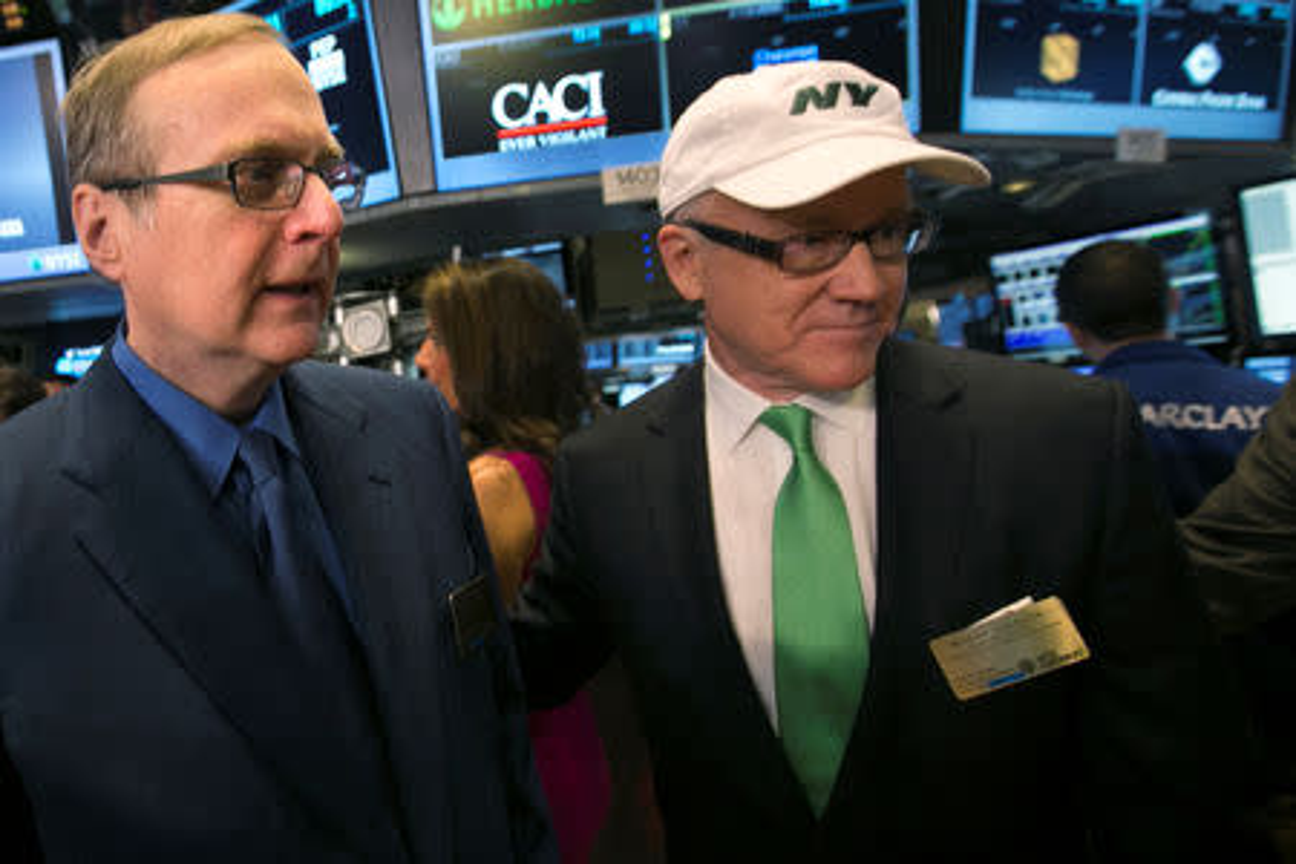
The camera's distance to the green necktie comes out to 686 millimeters.
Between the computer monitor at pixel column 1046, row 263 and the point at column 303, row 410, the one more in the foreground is the point at column 303, row 410.
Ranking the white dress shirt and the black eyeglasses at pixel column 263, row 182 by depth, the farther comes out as the white dress shirt.
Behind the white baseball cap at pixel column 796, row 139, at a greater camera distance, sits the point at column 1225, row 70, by 782 millimeters.
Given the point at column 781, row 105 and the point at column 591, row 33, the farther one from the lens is the point at column 591, row 33.
